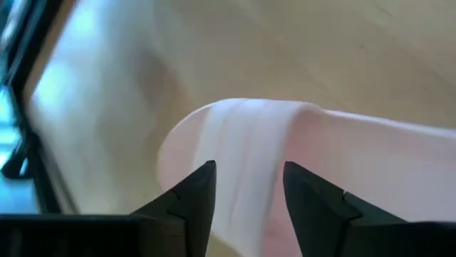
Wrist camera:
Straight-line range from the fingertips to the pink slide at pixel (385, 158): 99 mm.
